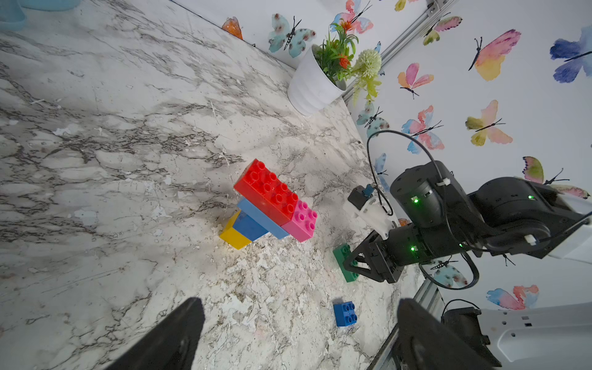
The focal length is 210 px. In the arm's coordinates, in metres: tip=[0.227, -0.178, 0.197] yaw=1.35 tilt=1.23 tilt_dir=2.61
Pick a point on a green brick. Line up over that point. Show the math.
Green brick: pixel (348, 274)
Where the gripper would land: (176, 333)
Gap right in the image ≈ 0.275 m
Gap up in the image ≈ 0.102 m
Image right, in the arm's axes = (cos(yaw), sin(yaw)) = (cos(1.35), sin(1.35)) = (0.219, 0.976)
Image up, in the arm's axes = (-sin(yaw), cos(yaw)) = (-0.976, 0.219)
Move = gap right × image right + gap up × image up = 0.275 × (0.219, 0.976) + 0.102 × (-0.976, 0.219) = (-0.039, 0.291) m
New position = tip + move = (0.227, -0.178) + (-0.039, 0.291) = (0.188, 0.113) m
Length of the move = √((-0.039)² + 0.291²) = 0.294 m
Lined up before moving (within 0.02 m)? 0.294 ≥ 0.02, so no
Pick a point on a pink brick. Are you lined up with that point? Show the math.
Pink brick: pixel (301, 226)
Where the gripper would land: (176, 333)
Gap right in the image ≈ 0.064 m
Gap up in the image ≈ 0.087 m
Image right, in the arm's axes = (cos(yaw), sin(yaw)) = (cos(1.35), sin(1.35)) = (0.219, 0.976)
Image up, in the arm's axes = (-sin(yaw), cos(yaw)) = (-0.976, 0.219)
Move = gap right × image right + gap up × image up = 0.064 × (0.219, 0.976) + 0.087 × (-0.976, 0.219) = (-0.071, 0.082) m
New position = tip + move = (0.227, -0.178) + (-0.071, 0.082) = (0.156, -0.096) m
Length of the move = √((-0.071)² + 0.082²) = 0.108 m
Lined up (within 0.02 m)? 0.108 ≥ 0.02, so no
